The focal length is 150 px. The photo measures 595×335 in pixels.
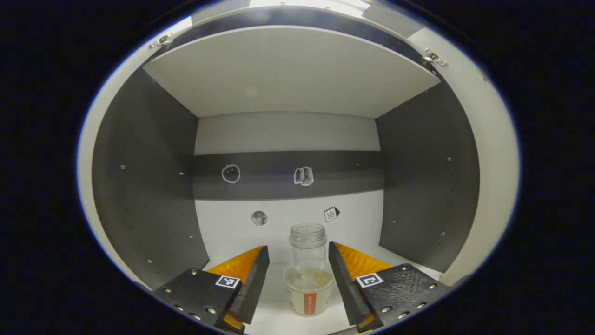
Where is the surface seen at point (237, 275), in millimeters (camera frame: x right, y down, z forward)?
(-48, 96, 84)

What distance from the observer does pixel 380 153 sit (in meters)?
0.39

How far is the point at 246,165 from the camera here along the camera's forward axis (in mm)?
342

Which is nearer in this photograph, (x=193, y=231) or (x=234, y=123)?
(x=193, y=231)

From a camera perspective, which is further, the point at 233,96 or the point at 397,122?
the point at 397,122

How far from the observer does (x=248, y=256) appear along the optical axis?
4.80 inches

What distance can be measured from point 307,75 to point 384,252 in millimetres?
536

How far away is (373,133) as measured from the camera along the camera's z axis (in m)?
0.41

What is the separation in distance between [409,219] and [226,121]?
1.773ft

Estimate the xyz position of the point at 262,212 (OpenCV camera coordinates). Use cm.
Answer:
(-8.5, 11.8, 34.1)

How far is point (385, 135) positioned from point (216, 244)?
58.1 centimetres

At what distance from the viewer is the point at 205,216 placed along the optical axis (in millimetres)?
310

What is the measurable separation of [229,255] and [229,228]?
101 mm

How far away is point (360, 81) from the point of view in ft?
0.70

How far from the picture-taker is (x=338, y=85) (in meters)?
0.23

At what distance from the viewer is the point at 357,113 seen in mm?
365

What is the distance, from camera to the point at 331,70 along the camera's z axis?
0.19m

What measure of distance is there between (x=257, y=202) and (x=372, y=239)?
14.63 inches

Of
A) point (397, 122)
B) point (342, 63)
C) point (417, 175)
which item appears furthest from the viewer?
point (397, 122)

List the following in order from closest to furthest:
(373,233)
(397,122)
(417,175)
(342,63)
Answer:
(342,63) → (417,175) → (397,122) → (373,233)

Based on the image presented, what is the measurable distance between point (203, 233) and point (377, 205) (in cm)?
50.2

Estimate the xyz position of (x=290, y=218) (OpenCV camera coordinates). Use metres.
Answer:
(-0.018, 0.136, 0.351)

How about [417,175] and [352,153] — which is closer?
[417,175]
